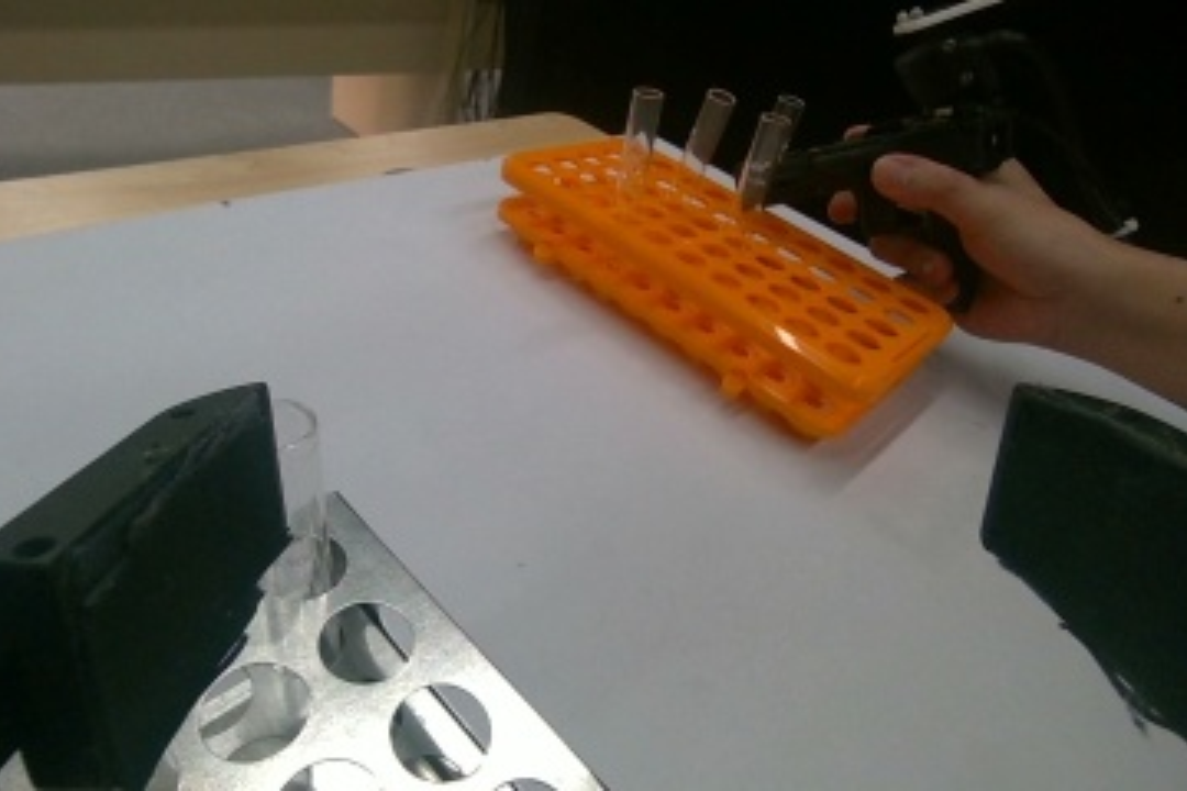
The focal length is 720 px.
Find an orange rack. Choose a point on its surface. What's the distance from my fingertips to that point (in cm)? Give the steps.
Where the fingertips would meet: at (620, 408), depth ≈ 11.2 cm
Orange rack: at (773, 308), depth ≈ 35.1 cm
Forward = object depth − fingertip depth = 35.1 − 11.2 = 23.9 cm
Right of the fingertips ≈ 9.6 cm
Down from the fingertips ≈ -4.5 cm
Distance = √(forward² + right² + down²) = √(23.9² + 9.6² + (-4.5)²) = 26.1 cm
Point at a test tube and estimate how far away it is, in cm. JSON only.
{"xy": [720, 103], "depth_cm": 36.1}
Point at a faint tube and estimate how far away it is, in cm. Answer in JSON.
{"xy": [773, 126], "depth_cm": 35.2}
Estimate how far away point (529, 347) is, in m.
0.36
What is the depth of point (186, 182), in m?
0.46
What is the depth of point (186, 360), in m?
0.30
